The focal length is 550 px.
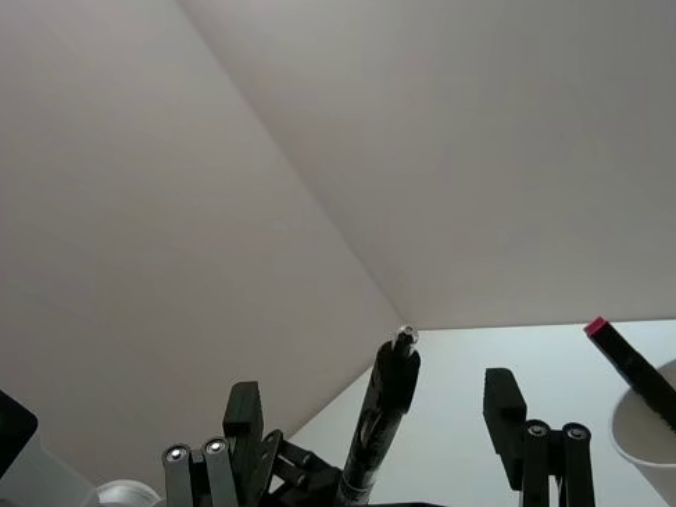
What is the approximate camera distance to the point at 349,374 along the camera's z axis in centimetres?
100.4

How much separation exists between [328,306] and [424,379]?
0.826 feet

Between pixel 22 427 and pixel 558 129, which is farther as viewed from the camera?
pixel 558 129

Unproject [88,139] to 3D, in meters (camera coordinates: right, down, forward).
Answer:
(-0.385, -0.176, 0.847)

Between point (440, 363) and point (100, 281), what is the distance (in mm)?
531

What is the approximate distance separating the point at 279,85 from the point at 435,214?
330mm

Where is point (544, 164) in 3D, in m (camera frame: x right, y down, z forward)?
(0.222, -0.095, 0.575)

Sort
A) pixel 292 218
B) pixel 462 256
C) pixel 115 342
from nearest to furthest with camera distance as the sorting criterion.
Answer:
pixel 462 256
pixel 115 342
pixel 292 218

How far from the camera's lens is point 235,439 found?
0.16m

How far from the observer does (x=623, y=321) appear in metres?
0.62

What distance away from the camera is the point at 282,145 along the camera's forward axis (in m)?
0.99

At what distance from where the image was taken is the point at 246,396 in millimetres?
168

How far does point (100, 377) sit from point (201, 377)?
0.493 ft

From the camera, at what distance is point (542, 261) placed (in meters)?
0.67

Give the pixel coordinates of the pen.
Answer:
(381,431)

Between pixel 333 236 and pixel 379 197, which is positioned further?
pixel 333 236

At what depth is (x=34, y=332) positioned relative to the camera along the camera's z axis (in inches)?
31.82

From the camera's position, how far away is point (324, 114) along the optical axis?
2.697 feet
